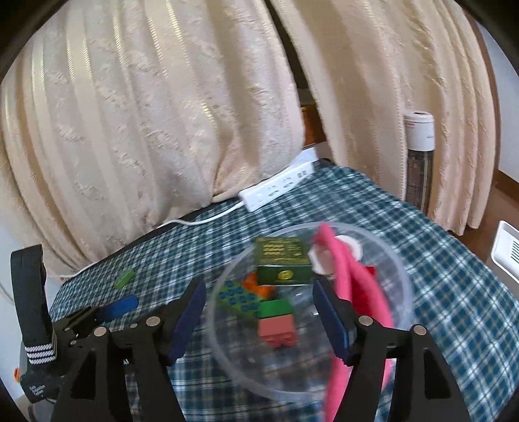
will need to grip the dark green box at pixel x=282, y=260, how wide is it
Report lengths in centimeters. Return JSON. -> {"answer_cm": 6.2}
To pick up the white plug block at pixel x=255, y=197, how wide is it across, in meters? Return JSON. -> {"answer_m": 0.047}
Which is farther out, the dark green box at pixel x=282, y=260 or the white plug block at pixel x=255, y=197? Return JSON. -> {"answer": "white plug block"}
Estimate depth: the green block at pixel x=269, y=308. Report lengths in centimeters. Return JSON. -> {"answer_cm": 19.2}
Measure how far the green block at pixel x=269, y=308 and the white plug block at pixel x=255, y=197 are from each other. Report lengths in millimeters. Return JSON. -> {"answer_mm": 275}
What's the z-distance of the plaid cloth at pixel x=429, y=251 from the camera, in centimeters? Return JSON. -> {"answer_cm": 19.3}
